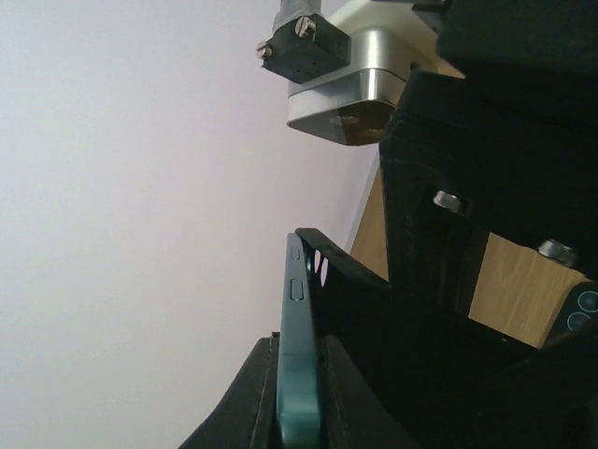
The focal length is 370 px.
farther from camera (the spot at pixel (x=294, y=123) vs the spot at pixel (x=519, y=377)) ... The spot at pixel (x=294, y=123).
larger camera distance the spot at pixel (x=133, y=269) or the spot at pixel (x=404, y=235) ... The spot at pixel (x=133, y=269).
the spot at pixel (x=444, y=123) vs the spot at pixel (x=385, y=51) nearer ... The spot at pixel (x=444, y=123).
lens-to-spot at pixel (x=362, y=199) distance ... 550 millimetres.
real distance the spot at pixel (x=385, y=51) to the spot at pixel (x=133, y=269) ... 400 millimetres.
